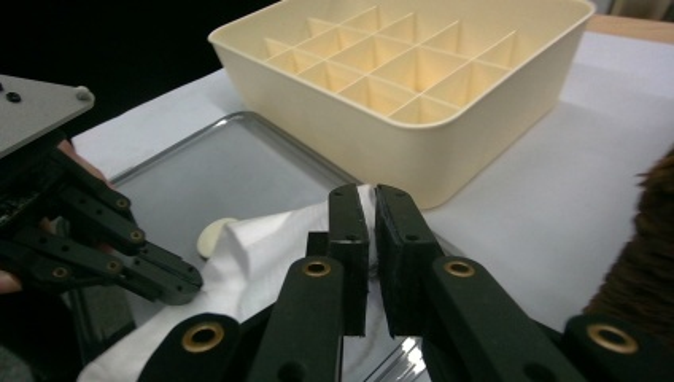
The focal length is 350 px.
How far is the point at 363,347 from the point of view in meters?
0.177

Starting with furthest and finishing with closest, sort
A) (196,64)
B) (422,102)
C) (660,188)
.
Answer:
(196,64)
(422,102)
(660,188)

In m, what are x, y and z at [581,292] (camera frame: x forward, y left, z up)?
(0.179, -0.128, -0.053)

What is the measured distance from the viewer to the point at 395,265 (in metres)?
0.078

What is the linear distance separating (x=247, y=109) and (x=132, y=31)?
0.567m

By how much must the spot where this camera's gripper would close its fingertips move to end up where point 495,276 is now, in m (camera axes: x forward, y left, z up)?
(0.082, -0.081, -0.042)

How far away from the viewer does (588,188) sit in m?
0.225

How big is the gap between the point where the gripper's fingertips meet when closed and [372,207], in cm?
3.4

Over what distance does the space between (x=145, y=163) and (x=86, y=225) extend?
6.05 inches

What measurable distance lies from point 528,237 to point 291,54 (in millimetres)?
280

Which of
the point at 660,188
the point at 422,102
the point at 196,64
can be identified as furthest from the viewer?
the point at 196,64

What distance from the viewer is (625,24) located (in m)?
0.402

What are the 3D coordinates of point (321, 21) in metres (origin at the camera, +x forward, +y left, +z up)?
(0.403, 0.017, 0.198)

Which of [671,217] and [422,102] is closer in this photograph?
[671,217]

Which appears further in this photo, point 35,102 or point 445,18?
point 445,18

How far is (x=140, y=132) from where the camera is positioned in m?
0.389

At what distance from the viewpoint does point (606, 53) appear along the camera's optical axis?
0.337 metres

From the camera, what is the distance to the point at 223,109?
39.3 centimetres

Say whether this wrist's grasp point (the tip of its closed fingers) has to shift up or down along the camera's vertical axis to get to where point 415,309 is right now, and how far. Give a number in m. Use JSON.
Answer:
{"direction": "down", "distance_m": 0.021}

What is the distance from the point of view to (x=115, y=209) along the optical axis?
0.201 metres

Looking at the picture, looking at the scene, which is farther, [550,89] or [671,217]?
[550,89]

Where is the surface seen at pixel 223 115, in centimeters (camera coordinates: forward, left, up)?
(38.3, 12.5, 8.4)

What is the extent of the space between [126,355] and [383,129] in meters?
0.189

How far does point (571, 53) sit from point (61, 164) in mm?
340

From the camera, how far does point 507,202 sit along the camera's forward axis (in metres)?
0.228

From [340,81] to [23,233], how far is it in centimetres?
25.0

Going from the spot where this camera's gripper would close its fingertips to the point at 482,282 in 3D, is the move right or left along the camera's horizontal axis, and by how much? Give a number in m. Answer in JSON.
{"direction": "right", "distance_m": 0.019}
